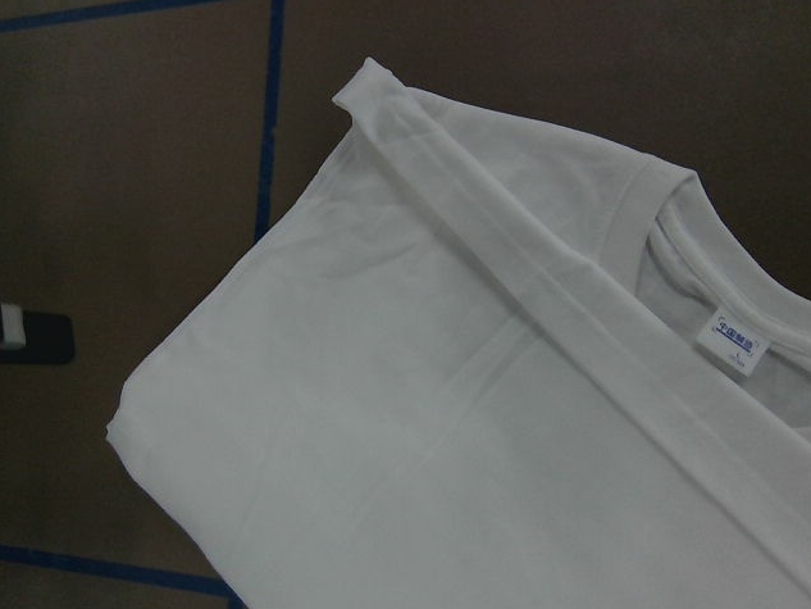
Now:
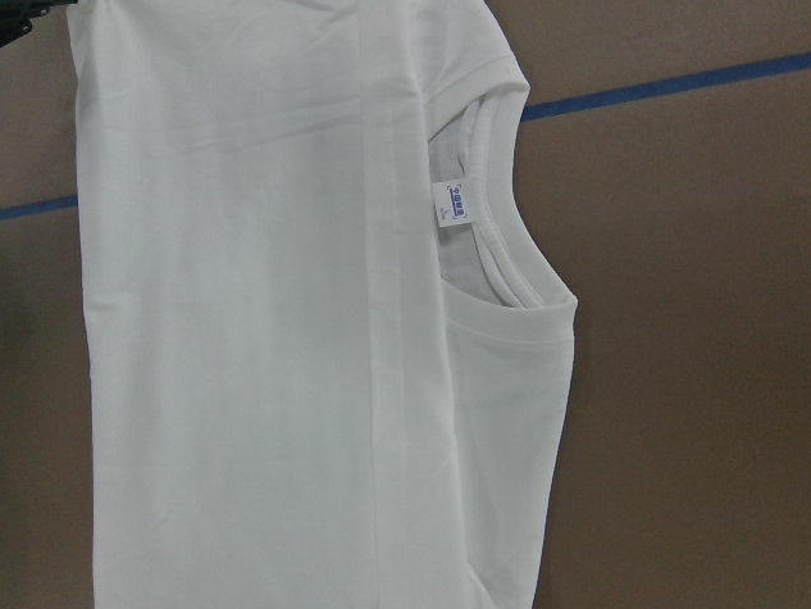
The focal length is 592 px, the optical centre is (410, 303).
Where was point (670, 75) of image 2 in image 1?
out of view
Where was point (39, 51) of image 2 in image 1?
out of view
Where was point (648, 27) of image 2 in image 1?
out of view
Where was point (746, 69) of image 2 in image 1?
out of view
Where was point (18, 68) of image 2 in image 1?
out of view
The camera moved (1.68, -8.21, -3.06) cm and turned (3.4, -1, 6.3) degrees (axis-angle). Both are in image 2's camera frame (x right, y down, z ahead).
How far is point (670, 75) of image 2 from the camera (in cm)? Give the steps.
In image 1: out of view, so can't triangulate
Estimated depth: about 36.8 cm
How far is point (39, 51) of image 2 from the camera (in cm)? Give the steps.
In image 1: out of view, so can't triangulate
Estimated depth: about 53.1 cm
